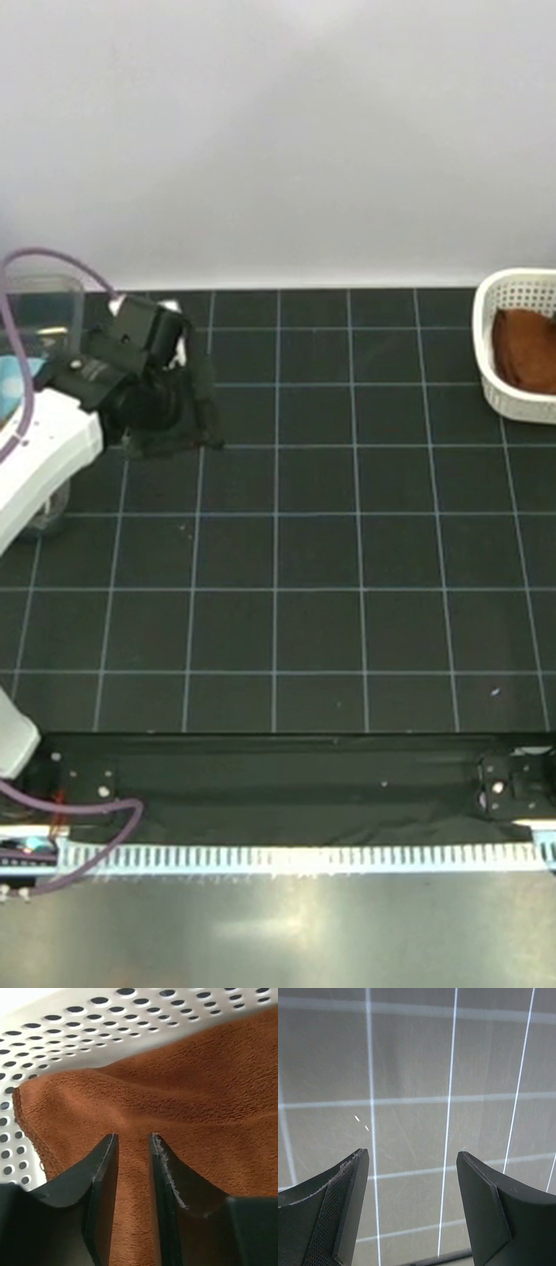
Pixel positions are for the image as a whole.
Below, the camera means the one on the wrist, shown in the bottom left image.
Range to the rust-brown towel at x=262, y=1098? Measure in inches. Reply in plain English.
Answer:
Its depth is about 6.3 in.
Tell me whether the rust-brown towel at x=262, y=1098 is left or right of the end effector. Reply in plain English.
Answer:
For the rust-brown towel at x=262, y=1098, it's right.
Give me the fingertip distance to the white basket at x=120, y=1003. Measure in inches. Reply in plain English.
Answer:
Roughly 2.5 in.
